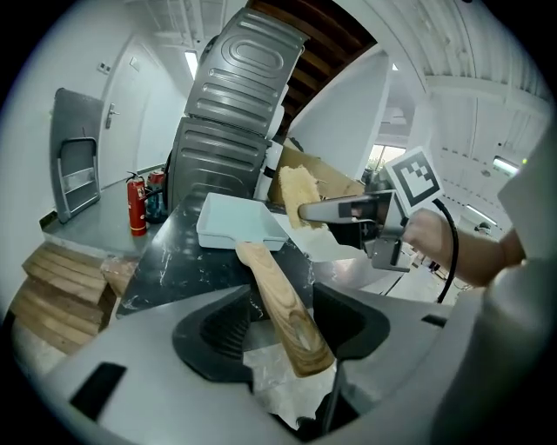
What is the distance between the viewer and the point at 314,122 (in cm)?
160.9

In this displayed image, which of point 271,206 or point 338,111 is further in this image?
point 338,111

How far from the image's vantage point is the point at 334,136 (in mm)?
1278

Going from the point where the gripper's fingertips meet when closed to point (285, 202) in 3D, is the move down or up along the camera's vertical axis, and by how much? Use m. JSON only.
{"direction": "up", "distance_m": 0.081}

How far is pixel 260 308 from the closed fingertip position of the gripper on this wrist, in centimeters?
6.7

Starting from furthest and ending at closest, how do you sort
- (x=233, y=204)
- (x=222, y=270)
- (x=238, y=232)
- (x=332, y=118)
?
(x=332, y=118)
(x=233, y=204)
(x=238, y=232)
(x=222, y=270)

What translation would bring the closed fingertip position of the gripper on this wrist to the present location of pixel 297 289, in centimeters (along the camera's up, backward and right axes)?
(-5.2, -7.5, 1.9)

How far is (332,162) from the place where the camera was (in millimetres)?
1298

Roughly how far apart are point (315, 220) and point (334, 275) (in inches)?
5.64

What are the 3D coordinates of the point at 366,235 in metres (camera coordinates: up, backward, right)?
(-0.022, -0.172, 0.128)

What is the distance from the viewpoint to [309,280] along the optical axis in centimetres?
21.3

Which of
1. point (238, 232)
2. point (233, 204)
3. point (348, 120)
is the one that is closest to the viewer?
point (238, 232)

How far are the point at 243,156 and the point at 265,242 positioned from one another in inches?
25.39

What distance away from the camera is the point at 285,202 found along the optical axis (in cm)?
19.5

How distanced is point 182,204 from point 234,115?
586mm

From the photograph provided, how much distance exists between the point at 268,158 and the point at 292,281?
1398mm

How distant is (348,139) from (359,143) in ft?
0.502

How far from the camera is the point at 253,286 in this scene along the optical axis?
0.167 m

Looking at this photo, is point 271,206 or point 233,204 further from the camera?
point 271,206

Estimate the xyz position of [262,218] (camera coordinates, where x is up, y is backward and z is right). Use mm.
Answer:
(7, -365, -48)

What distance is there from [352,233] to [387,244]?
5.2 cm

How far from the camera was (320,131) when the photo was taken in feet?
4.900

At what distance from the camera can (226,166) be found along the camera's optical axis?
2.269ft

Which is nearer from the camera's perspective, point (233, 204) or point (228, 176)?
point (233, 204)

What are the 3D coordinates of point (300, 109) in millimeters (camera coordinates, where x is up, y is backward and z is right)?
(1789, -1707, 335)

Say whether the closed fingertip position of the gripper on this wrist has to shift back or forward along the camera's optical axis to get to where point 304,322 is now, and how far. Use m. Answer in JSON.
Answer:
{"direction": "back", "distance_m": 0.036}

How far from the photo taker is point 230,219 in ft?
1.034
